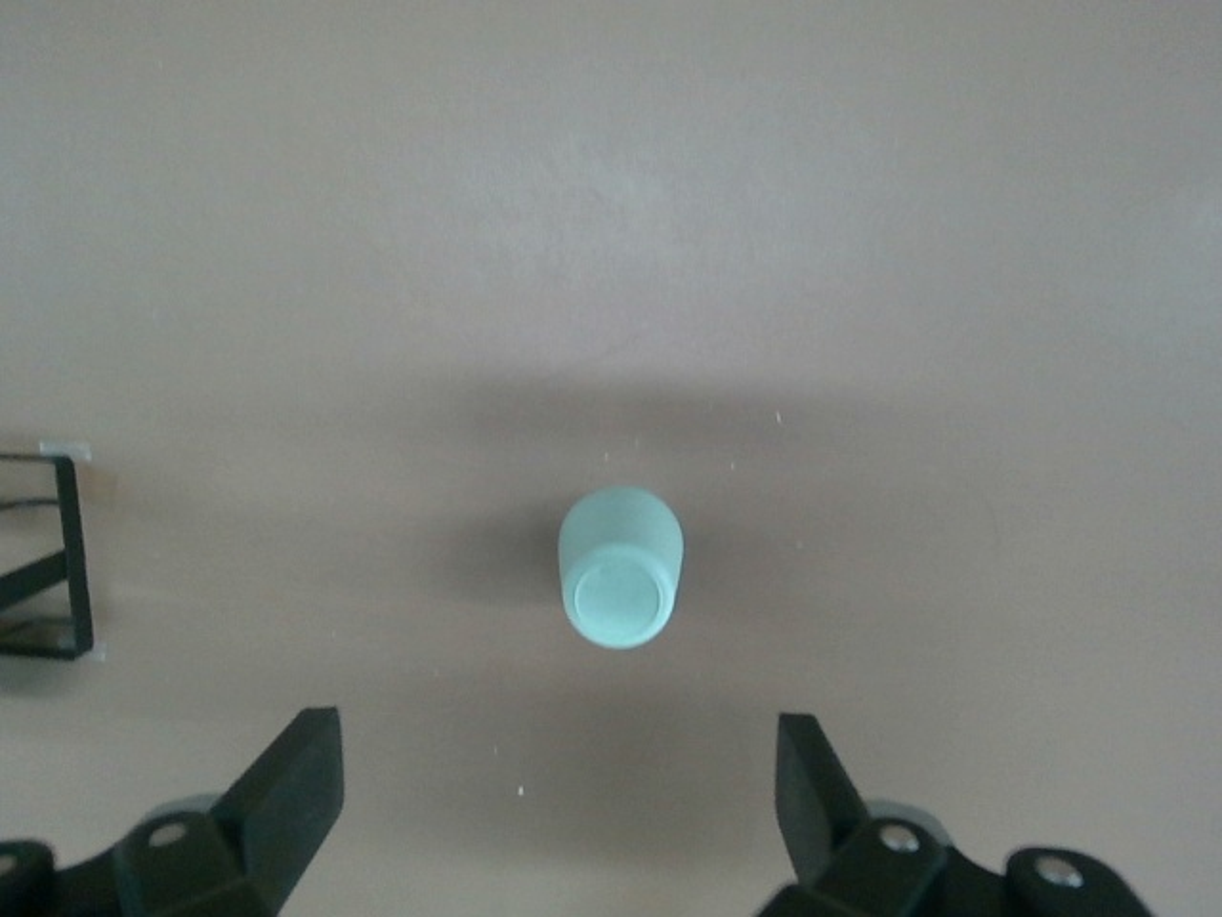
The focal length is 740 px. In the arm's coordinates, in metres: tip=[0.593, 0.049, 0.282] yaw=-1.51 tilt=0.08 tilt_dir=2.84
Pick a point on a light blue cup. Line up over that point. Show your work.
Light blue cup: pixel (621, 535)
Going straight down, the gripper lands at: (606, 471)
Gap right in the image ≈ 0.010 m
Gap up in the image ≈ -0.021 m
Image right, in the arm's axes = (cos(yaw), sin(yaw)) = (cos(-1.51), sin(-1.51)) = (0.061, -0.998)
Image up, in the arm's axes = (-sin(yaw), cos(yaw)) = (0.998, 0.061)
Move = gap right × image right + gap up × image up = 0.010 × (0.061, -0.998) + (-0.021) × (0.998, 0.061) = (-0.020, -0.011) m
Target = tip + move = (0.593, 0.049) + (-0.020, -0.011) = (0.573, 0.038) m
Distance to move = √((-0.020)² + (-0.011)²) = 0.023 m
Lined up to begin with (within 0.02 m)? 0.023 ≥ 0.02, so no
